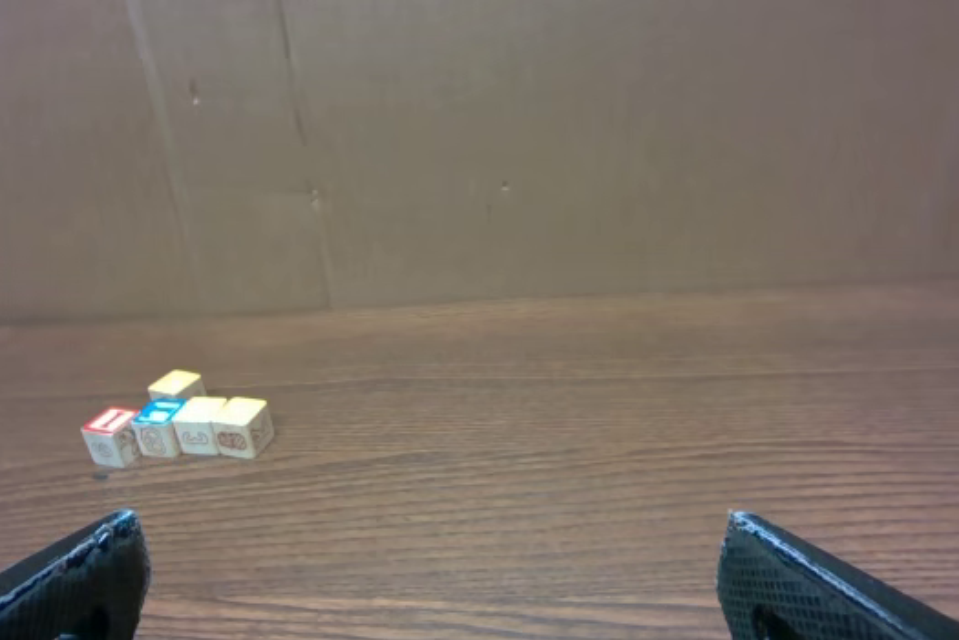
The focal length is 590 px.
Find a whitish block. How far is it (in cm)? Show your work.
Location: (108, 432)
Edge pixels: (108, 408), (111, 465)
Size in the image = sqrt((111 - 108)^2 + (465 - 408)^2) = 57 px
Physical size ≈ 4.1 cm
Depth = focal length * physical size / size in the image = 590 * 4.1 / 57 = 42.4 cm
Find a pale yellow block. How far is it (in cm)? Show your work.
Location: (242, 421)
Edge pixels: (214, 427), (273, 427)
Size in the image = 273 - 214 = 59 px
Physical size ≈ 4.0 cm
Depth = focal length * physical size / size in the image = 590 * 4.0 / 59 = 40.0 cm
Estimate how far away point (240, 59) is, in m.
0.546
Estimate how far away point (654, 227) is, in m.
0.582
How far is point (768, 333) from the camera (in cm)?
51.3
